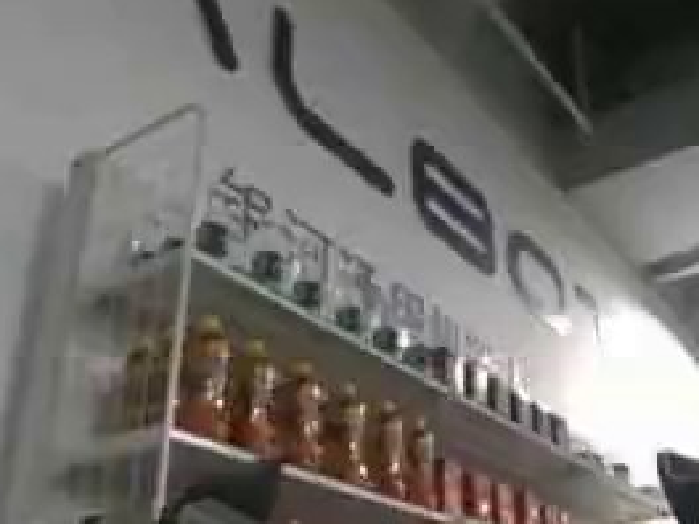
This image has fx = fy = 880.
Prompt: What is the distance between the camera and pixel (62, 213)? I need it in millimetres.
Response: That's 1584 millimetres.

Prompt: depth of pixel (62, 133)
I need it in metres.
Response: The camera is 1.646 metres from pixel (62, 133).

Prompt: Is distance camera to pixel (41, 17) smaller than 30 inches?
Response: no

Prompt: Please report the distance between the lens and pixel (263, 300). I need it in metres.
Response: The camera is 1.495 metres from pixel (263, 300).

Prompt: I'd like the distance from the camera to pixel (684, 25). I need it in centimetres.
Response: Maybe 357.3 centimetres.

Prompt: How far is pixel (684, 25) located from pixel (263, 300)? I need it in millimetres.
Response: Straight line: 2802 millimetres.

